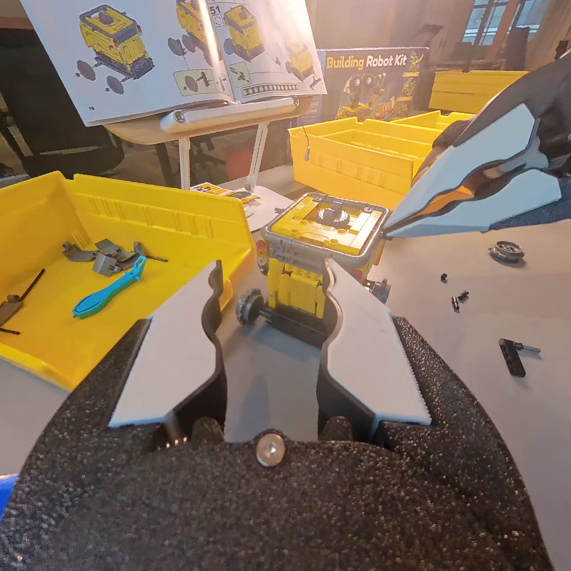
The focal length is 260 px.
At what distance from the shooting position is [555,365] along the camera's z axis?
0.240 m

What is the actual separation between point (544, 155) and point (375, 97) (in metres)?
0.588

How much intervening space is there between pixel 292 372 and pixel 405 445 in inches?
7.15

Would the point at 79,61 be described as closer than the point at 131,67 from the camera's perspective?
Yes

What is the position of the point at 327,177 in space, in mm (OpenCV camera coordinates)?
(81, -210, 507)

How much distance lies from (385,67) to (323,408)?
77.4 cm

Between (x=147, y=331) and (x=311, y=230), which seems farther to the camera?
(x=311, y=230)

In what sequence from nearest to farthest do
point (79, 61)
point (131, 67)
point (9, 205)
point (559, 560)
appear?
1. point (559, 560)
2. point (79, 61)
3. point (131, 67)
4. point (9, 205)

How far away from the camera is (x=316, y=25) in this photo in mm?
553

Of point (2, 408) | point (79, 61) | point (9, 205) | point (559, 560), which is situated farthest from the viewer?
point (9, 205)

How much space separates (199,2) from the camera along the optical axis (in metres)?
0.285

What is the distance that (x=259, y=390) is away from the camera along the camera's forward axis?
0.719 ft

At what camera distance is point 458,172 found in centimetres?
17.2

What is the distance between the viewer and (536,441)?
19.2 centimetres

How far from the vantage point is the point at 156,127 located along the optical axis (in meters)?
0.285

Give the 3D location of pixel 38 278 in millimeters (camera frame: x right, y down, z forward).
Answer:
(-320, -8, 321)

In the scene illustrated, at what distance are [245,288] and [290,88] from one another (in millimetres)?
304

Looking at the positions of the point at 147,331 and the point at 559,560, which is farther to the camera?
the point at 559,560

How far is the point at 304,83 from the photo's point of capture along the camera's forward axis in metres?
0.396

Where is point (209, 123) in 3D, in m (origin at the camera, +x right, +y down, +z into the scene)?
(-0.094, -0.197, 0.313)

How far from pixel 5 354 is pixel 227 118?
0.326 metres

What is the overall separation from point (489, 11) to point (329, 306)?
16.860 ft

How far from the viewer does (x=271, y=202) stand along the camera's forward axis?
496 millimetres
